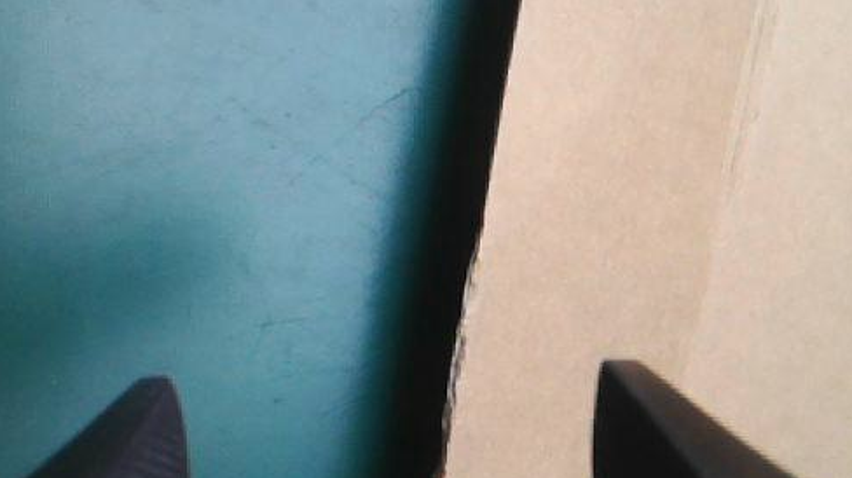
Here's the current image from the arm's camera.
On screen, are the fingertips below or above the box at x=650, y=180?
below
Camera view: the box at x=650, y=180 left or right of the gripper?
right
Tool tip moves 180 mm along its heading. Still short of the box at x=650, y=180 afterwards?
no
